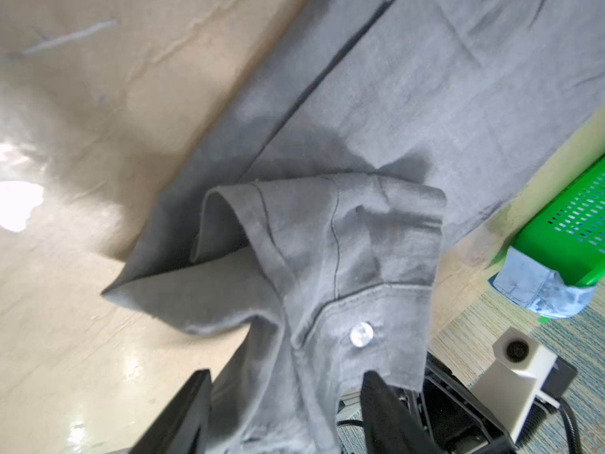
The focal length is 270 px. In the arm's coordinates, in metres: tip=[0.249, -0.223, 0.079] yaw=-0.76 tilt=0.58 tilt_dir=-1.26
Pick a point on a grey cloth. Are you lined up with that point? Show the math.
Grey cloth: pixel (441, 94)
Where the gripper would land: (215, 256)
Error right in the picture: about 0.105 m
Error up in the picture: about 0.065 m
Picture right, in the arm's axes = (cos(yaw), sin(yaw)) = (cos(-0.76), sin(-0.76)) = (0.725, -0.689)
Picture up, in the arm's axes = (-sin(yaw), cos(yaw)) = (0.689, 0.725)
Move = error right * picture right + error up * picture up = 0.105 * (0.725, -0.689) + 0.065 * (0.689, 0.725) = (0.121, -0.025) m
Goal = tip + move = (0.249, -0.223) + (0.121, -0.025) = (0.370, -0.248) m
Distance to move = sqrt(0.121^2 + (-0.025)^2) = 0.124 m
Lined up (within 0.02 m)? 0.124 >= 0.02, so no
